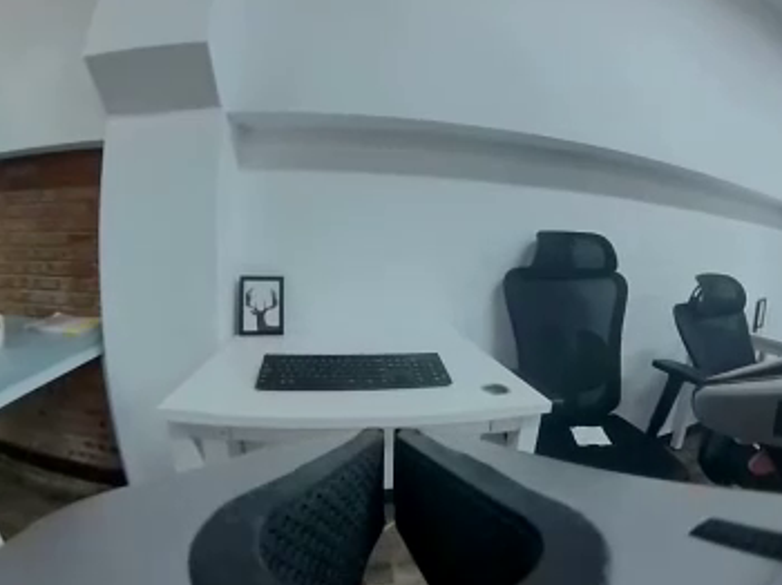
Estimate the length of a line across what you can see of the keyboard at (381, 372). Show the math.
Physical size: about 43.8 cm
Edges: (260, 372), (447, 372)
Size in pixels = 447 - 260 = 187 px
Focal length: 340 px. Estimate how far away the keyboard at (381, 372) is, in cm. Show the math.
Depth = focal length * physical size / size in pixels = 340 * 43.8 / 187 = 79.6 cm
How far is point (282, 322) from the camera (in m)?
1.097
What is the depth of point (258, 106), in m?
0.934
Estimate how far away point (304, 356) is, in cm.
78.8
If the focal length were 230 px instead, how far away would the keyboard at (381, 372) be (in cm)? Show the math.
Depth = focal length * physical size / size in pixels = 230 * 43.8 / 187 = 53.9 cm
